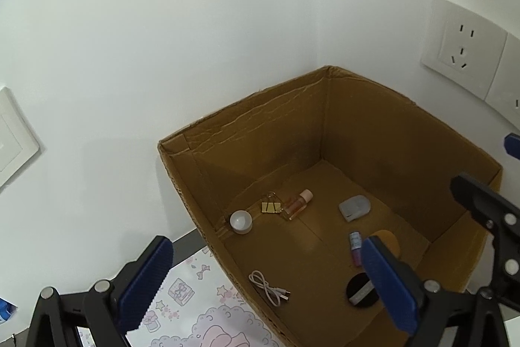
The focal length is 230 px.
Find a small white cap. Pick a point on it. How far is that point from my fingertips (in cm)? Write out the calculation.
Where the fingertips would meet: at (266, 231), depth ≈ 13.1 cm
Small white cap: at (240, 220), depth ≈ 36.1 cm
Ahead = object depth - fingertip depth = 36.1 - 13.1 = 23.0 cm
Right of the fingertips ≈ -4.4 cm
Down from the fingertips ≈ 4.4 cm
Distance = √(ahead² + right² + down²) = √(23.0² + (-4.4)² + 4.4²) = 23.8 cm
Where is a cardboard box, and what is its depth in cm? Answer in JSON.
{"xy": [331, 132], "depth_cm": 39.7}
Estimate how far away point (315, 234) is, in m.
0.361
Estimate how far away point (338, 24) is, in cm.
26.3
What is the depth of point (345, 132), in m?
0.370
